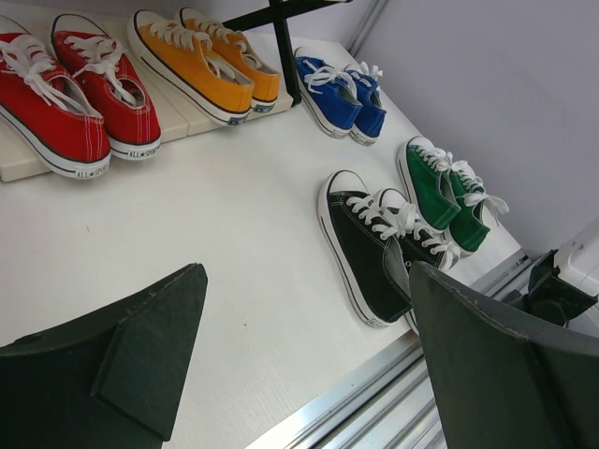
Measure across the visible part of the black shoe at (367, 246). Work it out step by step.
Real span ~ 8.6 cm
Opposite edges: (337, 258), (394, 236)
Span in the image = sqrt((394 - 337)**2 + (258 - 236)**2) = 61 px
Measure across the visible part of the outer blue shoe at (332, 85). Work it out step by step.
Real span ~ 10.1 cm
Opposite edges: (305, 101), (349, 76)
Span in the image = sqrt((349 - 305)**2 + (101 - 76)**2) = 51 px
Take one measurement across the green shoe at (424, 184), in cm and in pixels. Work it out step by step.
Real span ~ 7.9 cm
Opposite edges: (405, 188), (450, 180)
Span in the image = sqrt((450 - 405)**2 + (188 - 180)**2) = 46 px
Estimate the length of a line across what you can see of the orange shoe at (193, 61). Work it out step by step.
Real span ~ 8.3 cm
Opposite edges: (174, 85), (210, 41)
Span in the image = sqrt((210 - 174)**2 + (85 - 41)**2) = 57 px
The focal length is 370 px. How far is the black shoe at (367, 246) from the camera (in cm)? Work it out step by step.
Distance = focal length * real span / span in the image = 370 * 8.6 / 61 = 52.2 cm
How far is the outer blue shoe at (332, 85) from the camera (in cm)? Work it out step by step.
Distance = focal length * real span / span in the image = 370 * 10.1 / 51 = 73.3 cm
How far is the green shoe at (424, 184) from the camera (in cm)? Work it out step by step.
Distance = focal length * real span / span in the image = 370 * 7.9 / 46 = 63.5 cm
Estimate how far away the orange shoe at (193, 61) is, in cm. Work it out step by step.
Distance = focal length * real span / span in the image = 370 * 8.3 / 57 = 53.9 cm
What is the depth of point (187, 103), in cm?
54.2
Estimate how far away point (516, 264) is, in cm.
75.0
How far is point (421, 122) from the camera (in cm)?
93.1
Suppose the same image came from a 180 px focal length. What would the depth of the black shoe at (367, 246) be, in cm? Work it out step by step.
Distance = focal length * real span / span in the image = 180 * 8.6 / 61 = 25.4 cm
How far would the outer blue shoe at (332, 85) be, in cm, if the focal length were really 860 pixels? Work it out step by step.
Distance = focal length * real span / span in the image = 860 * 10.1 / 51 = 170.3 cm
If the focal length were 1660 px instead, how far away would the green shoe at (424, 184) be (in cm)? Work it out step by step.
Distance = focal length * real span / span in the image = 1660 * 7.9 / 46 = 285.1 cm
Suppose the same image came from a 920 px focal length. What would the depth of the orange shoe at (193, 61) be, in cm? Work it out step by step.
Distance = focal length * real span / span in the image = 920 * 8.3 / 57 = 134.0 cm
